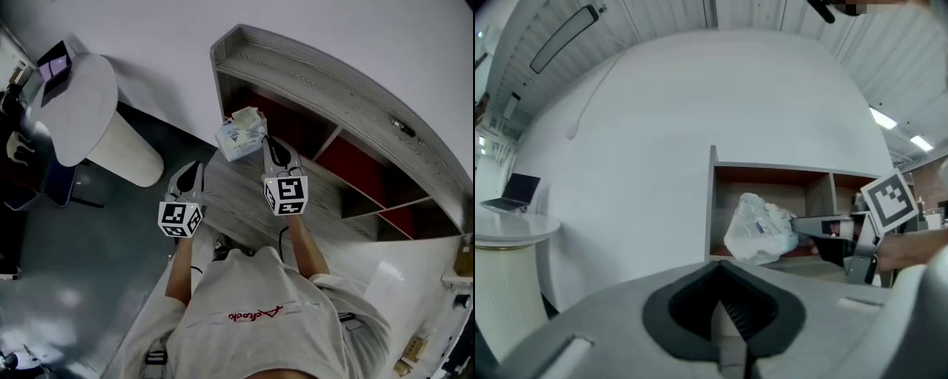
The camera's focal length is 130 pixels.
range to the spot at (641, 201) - 46.5 cm.
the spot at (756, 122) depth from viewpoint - 48.5 cm.
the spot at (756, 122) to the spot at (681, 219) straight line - 46.5 cm.
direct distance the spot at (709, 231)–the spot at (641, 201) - 32.3 cm.
